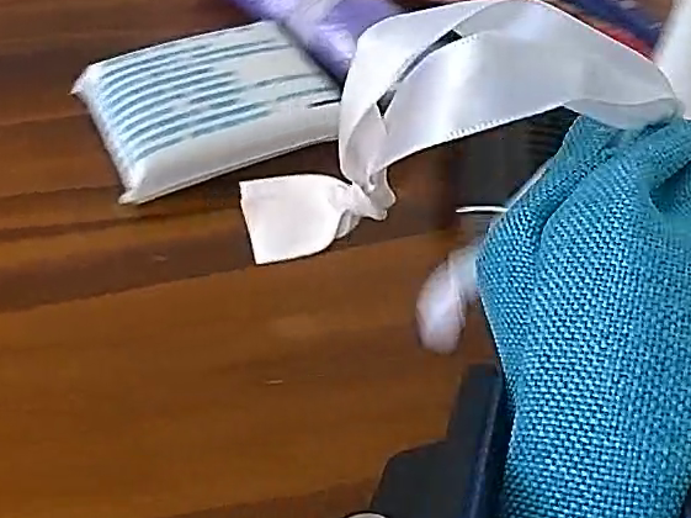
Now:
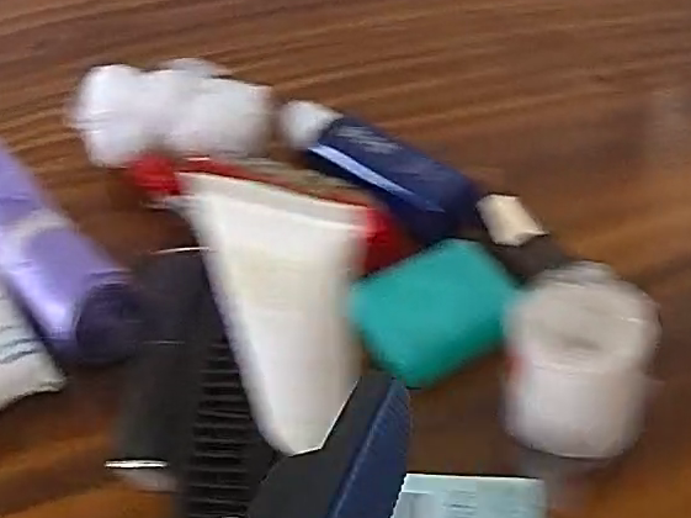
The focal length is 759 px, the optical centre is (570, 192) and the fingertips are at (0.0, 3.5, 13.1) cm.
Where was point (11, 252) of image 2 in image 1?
[312, 6]
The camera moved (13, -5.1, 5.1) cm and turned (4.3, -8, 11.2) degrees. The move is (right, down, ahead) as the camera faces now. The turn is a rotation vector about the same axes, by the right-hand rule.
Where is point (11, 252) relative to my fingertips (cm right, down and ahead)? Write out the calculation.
Same point in image 1: (312, 6)
Lens distortion: too large to triangulate
Depth by eye ≈ 20.6 cm
Right of the camera ≈ -19.0 cm
Down from the camera ≈ 2.0 cm
Offset = (right, down, depth) − fingertips = (-19.0, 2.0, 20.6) − (0.0, 3.5, 13.1) = (-19.0, -1.5, 7.5) cm
Would the fingertips close on that exact spot? no
